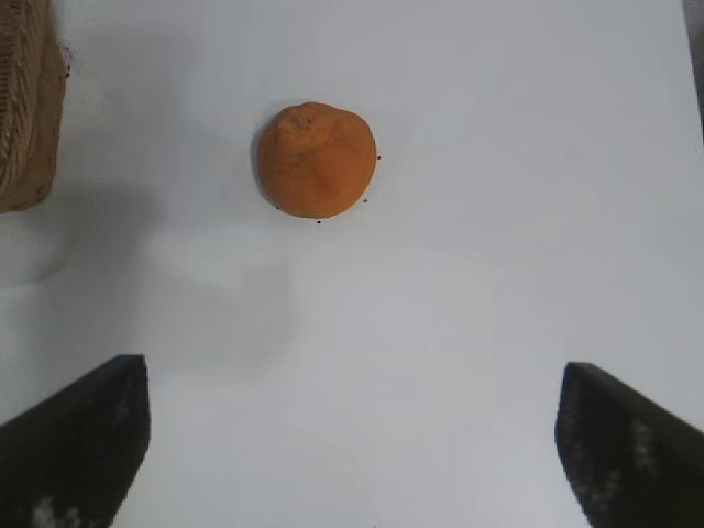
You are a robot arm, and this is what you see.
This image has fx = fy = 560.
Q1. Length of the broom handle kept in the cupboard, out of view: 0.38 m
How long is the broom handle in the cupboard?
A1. The broom handle is 0.38 m long.

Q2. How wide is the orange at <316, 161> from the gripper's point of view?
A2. approx. 0.089 m

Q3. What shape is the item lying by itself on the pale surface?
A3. It is roundish, with a small bump on one side.

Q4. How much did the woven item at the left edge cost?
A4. I can't tell its price from the photo.

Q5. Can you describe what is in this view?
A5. An orange-coloured item that looks like a piece of fruit sits on a plain, pale surface. Part of a brown woven basket shows at the upper left edge, and two dark gripper fingers reach in from the lower corners.

